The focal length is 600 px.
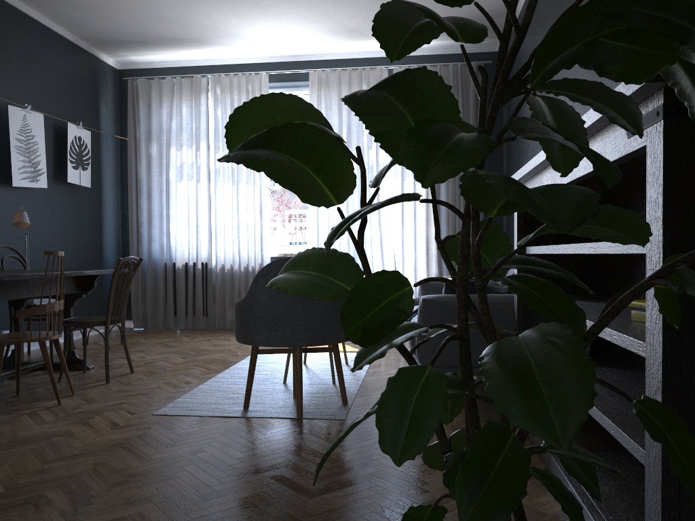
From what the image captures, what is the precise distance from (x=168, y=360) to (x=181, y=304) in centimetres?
202

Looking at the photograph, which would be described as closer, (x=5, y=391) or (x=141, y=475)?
(x=141, y=475)

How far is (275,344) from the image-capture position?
3.01m

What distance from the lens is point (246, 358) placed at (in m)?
4.74

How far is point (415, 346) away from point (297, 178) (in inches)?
14.2

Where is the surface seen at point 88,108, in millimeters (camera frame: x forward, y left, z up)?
(6251, 2689, 1675)

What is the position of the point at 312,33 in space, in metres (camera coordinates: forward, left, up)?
(5.94, 0.34, 2.33)

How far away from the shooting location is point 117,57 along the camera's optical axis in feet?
21.6

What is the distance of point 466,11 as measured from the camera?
17.8 ft

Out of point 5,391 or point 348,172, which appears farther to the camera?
point 5,391

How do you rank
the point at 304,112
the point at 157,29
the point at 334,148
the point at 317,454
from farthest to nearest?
the point at 157,29 → the point at 317,454 → the point at 304,112 → the point at 334,148

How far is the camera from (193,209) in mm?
6656

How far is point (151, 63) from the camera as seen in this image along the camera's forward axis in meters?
6.78

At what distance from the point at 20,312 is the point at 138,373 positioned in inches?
45.2

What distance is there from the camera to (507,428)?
793mm

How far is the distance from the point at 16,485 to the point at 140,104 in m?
5.31

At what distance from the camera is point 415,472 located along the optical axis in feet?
7.37

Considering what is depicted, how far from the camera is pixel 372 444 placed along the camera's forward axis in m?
2.59

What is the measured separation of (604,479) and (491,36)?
204 inches

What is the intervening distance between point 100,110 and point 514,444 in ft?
21.9

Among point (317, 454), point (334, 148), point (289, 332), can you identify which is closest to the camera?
point (334, 148)

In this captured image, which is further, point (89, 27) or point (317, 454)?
point (89, 27)

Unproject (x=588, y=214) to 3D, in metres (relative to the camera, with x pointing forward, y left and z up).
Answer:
(0.57, -0.23, 0.05)
